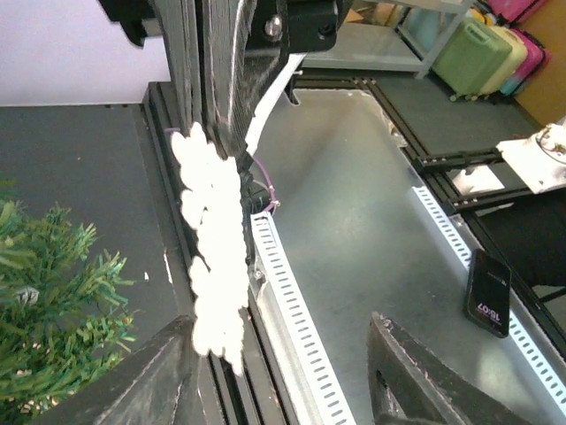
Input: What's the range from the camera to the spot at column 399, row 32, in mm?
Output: 2769 millimeters.
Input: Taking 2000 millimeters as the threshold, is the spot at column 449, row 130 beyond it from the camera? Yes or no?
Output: Yes.
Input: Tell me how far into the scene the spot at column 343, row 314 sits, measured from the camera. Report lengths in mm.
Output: 517 millimeters.
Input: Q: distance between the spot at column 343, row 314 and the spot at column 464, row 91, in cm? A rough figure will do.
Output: 269 centimeters.
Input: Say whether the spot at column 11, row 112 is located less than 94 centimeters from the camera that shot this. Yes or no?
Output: Yes.
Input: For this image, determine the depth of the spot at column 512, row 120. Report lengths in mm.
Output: 2749 millimeters.
